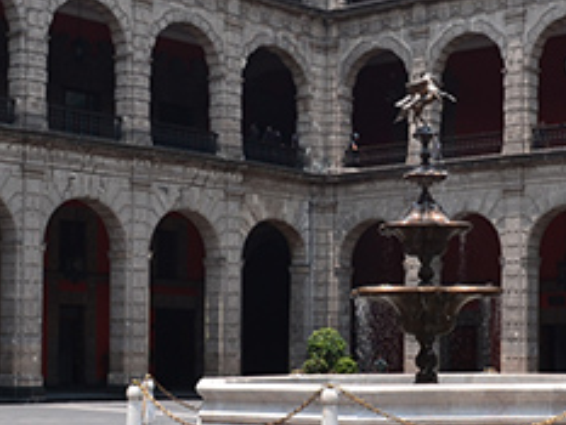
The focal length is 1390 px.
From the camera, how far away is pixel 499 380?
21.8m

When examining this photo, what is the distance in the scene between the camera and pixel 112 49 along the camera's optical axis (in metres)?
36.7

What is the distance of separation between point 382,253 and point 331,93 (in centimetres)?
498

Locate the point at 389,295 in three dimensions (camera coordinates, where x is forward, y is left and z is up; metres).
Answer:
(18.97, -1.47, -1.13)

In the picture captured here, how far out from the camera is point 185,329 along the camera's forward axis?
125ft

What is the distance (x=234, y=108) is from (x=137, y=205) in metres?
3.81

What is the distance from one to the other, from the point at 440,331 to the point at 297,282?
1688 cm

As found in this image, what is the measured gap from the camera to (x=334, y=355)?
27749mm

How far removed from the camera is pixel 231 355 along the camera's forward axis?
33.5 metres

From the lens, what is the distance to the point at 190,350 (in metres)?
38.3

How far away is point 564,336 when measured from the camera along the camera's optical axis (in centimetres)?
3494

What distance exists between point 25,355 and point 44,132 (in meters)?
4.72

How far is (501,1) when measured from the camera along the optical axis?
32.9 metres

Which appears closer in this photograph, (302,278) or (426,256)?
(426,256)

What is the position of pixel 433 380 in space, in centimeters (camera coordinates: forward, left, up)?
(1960, -214, -238)

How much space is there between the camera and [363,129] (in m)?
39.6

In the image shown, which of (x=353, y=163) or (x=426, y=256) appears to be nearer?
(x=426, y=256)

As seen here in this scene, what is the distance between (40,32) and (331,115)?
885cm

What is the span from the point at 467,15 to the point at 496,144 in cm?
369

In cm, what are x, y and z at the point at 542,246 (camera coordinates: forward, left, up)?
(3513, -664, -87)

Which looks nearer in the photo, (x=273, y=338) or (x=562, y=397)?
(x=562, y=397)
